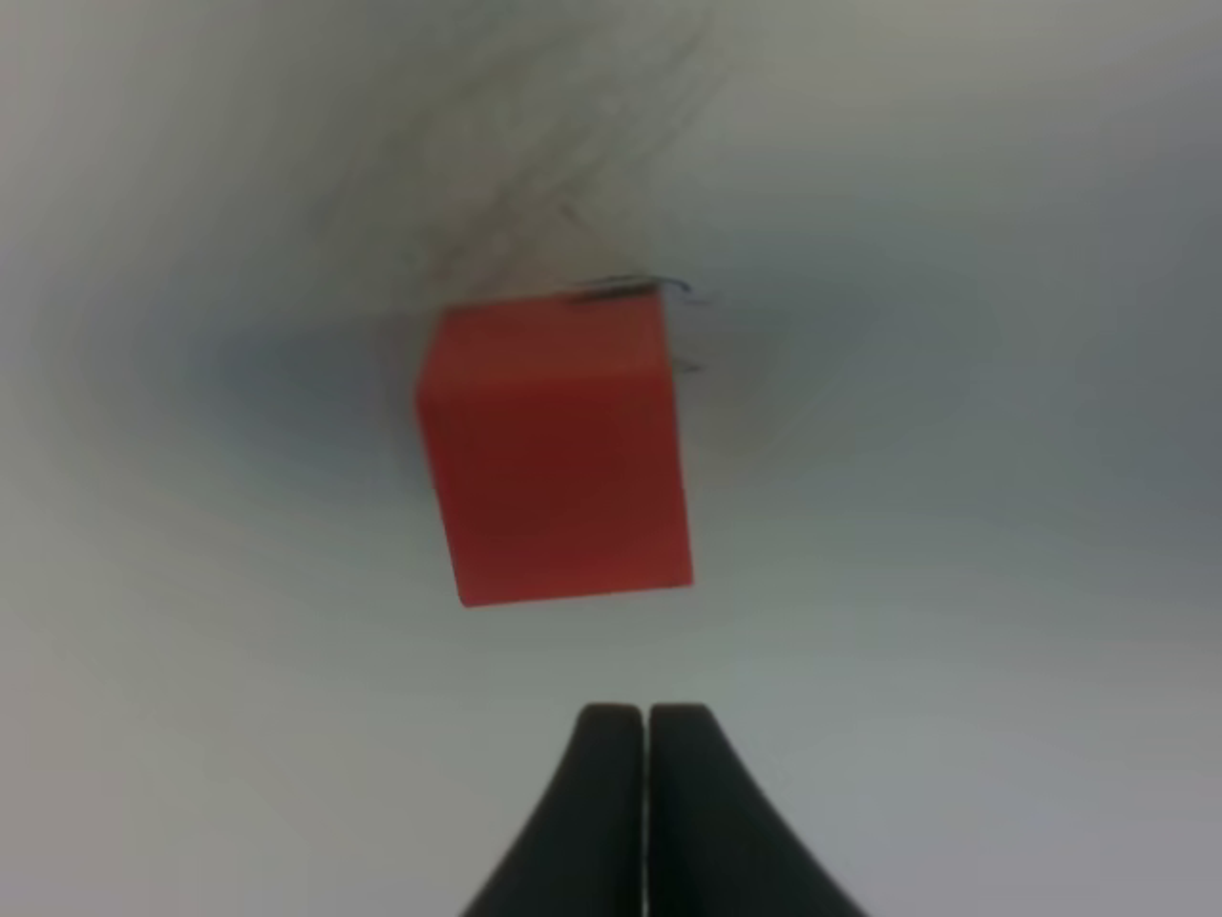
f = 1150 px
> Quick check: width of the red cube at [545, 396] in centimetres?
3.9
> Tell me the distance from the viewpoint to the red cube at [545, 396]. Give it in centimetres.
17.7
